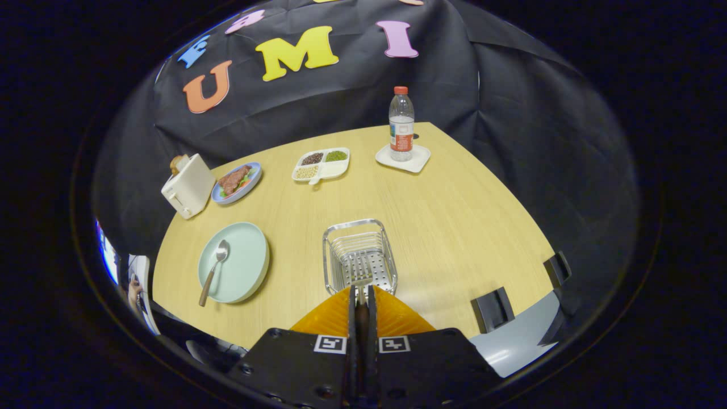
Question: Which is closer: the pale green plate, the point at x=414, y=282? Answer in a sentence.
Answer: That's the point at x=414, y=282.

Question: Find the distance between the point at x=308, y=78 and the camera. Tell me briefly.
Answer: 574 mm.

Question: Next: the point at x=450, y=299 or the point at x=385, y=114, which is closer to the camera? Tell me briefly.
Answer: The point at x=450, y=299, it seems.

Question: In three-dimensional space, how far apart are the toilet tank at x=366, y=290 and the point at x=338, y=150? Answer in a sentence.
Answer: I'd need a view that shows the toilet tank, and this one doesn't.

